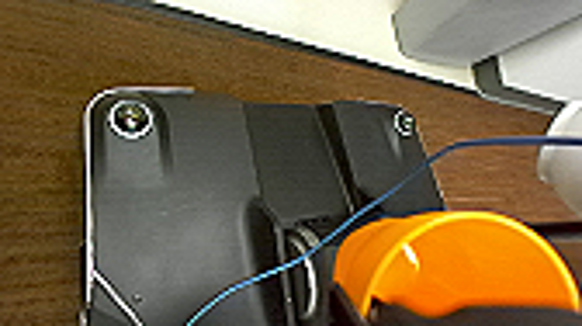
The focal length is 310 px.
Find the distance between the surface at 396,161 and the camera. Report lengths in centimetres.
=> 65.2 centimetres
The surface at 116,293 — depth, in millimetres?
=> 360 millimetres
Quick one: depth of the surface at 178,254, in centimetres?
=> 40.3 centimetres
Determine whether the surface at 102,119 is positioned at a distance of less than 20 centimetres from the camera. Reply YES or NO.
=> NO
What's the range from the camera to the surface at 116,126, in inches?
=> 16.6 inches
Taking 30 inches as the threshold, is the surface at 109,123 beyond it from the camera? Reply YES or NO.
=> NO
